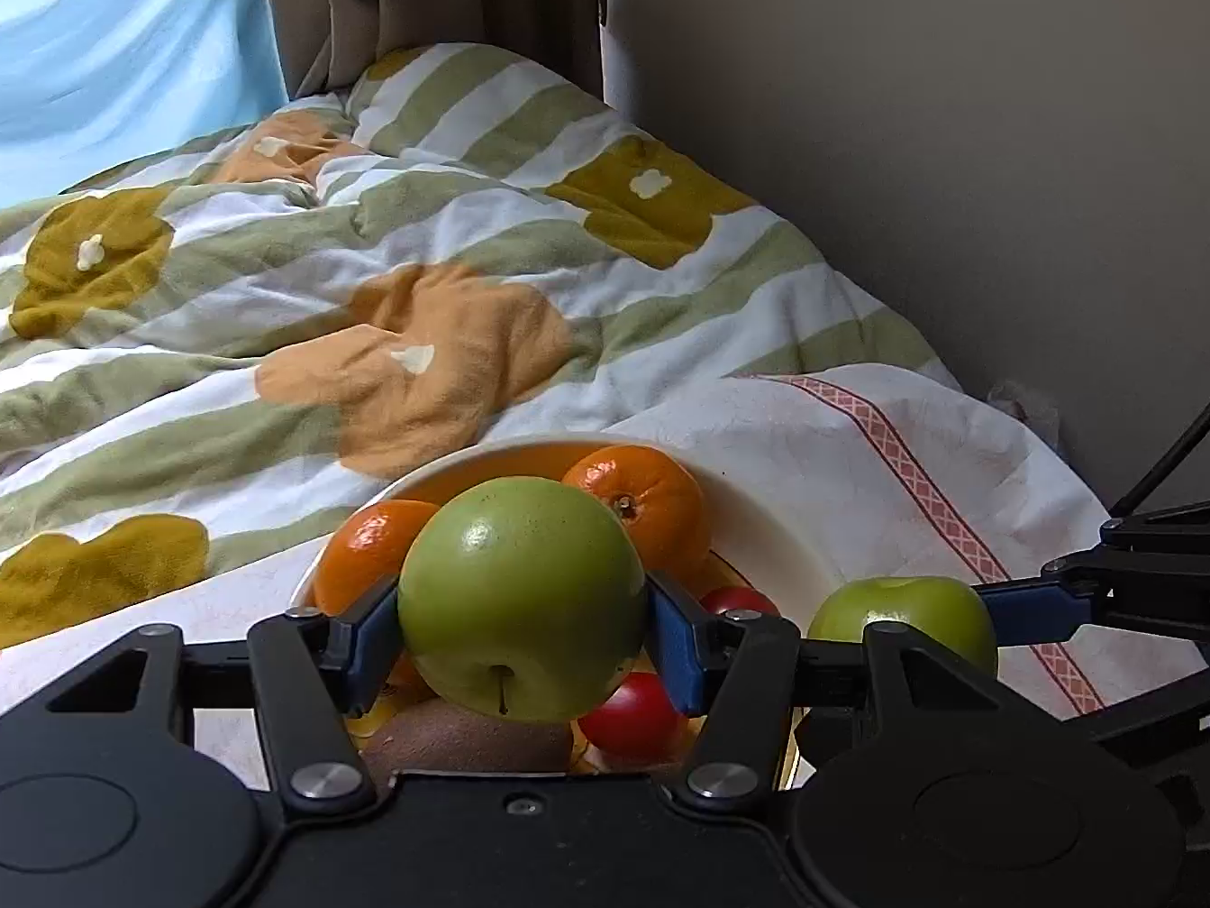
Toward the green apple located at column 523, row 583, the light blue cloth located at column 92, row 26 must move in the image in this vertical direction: down.
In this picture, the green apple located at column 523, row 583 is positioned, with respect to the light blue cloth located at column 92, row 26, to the right.
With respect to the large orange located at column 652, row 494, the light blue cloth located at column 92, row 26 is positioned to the left in the frame.
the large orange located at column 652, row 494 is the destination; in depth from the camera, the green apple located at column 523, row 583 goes farther
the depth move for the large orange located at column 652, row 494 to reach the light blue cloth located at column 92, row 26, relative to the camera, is farther
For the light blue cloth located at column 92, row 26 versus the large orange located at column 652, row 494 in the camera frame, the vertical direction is up.
